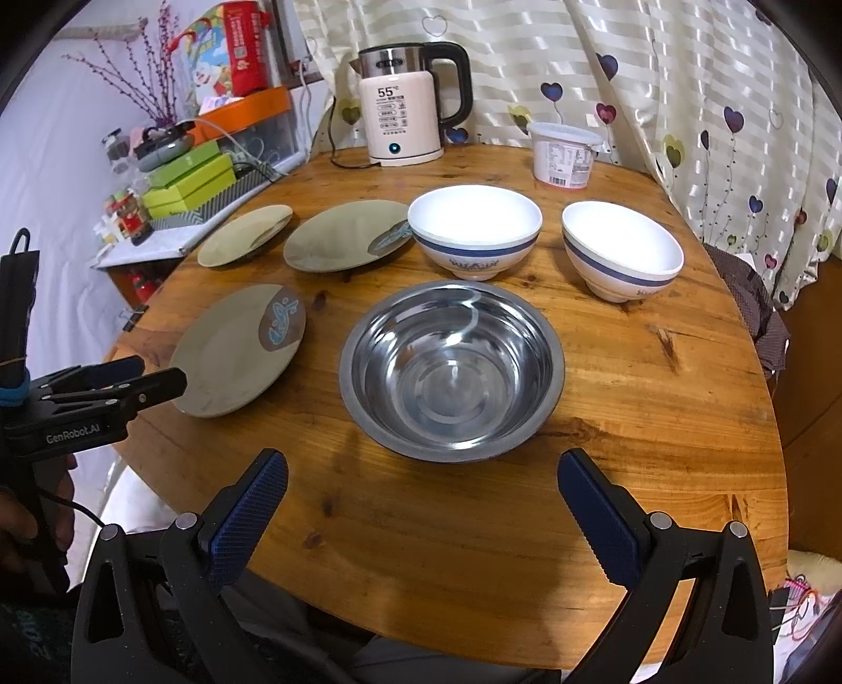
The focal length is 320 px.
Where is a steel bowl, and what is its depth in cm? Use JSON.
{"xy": [451, 371], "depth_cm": 21.5}
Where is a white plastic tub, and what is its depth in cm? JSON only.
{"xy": [562, 150], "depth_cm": 34.7}
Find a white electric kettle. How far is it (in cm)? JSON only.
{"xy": [399, 86], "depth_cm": 38.6}
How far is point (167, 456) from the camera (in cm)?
19.5
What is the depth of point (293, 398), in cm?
22.0
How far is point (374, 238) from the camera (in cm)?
32.5
